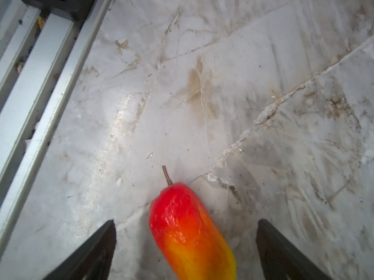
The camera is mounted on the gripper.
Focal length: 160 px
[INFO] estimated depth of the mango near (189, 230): 95 mm
